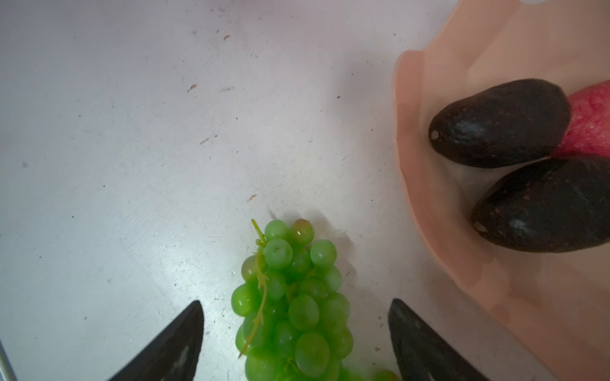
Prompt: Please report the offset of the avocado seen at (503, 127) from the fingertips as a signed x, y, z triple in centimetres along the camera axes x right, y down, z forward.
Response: (14.8, -9.1, 5.5)

